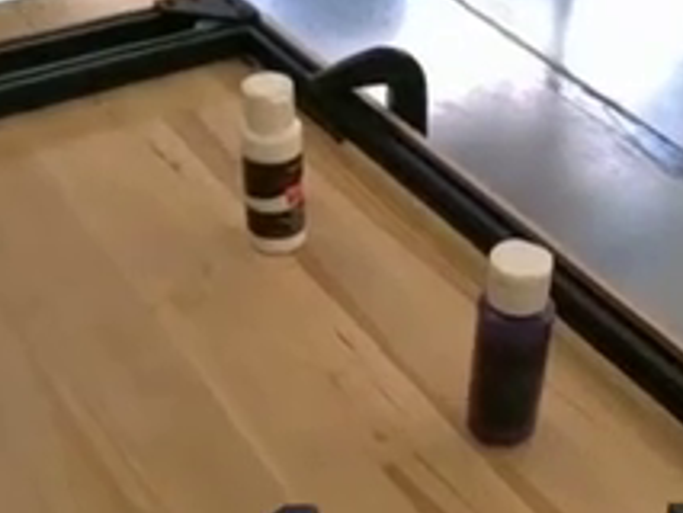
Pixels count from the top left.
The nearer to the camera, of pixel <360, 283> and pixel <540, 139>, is pixel <360, 283>.
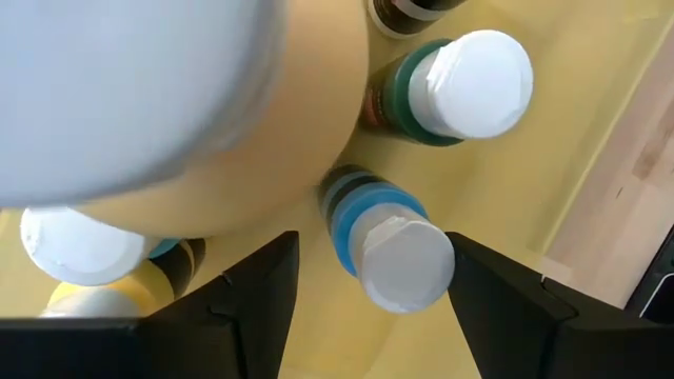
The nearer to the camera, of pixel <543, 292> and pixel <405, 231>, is pixel <543, 292>.
